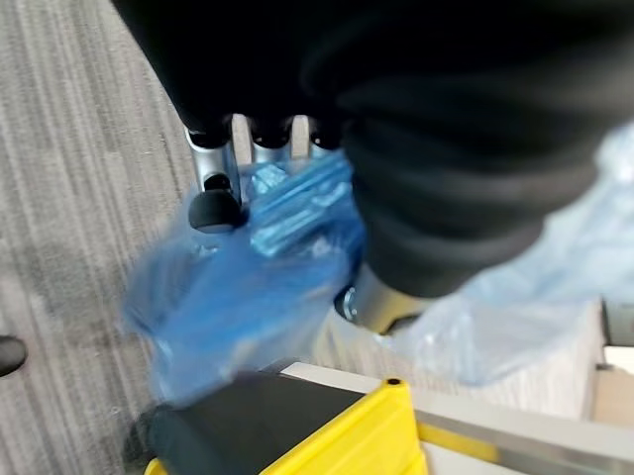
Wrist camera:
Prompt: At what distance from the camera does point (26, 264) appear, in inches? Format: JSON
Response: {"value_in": 18.4}

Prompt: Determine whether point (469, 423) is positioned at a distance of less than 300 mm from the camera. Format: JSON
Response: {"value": false}

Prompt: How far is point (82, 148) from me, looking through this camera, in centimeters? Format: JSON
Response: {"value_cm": 51.8}

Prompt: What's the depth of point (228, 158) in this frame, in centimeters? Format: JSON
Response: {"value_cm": 13.7}

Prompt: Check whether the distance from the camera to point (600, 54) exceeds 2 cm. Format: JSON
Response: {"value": true}

